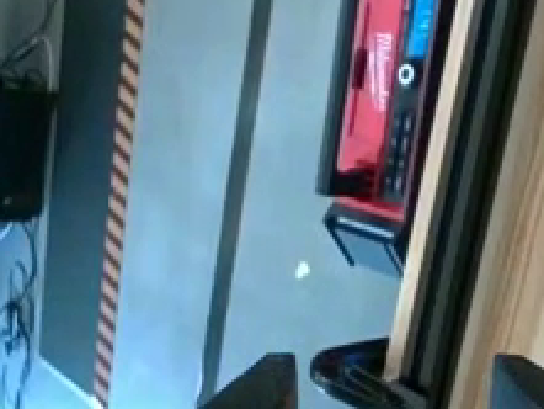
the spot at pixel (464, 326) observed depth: 15.1 inches
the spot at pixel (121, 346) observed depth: 99.0 inches
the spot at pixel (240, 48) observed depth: 79.9 inches
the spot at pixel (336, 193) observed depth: 41.4 inches
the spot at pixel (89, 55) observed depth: 104.8 inches
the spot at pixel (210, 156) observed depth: 83.8 inches
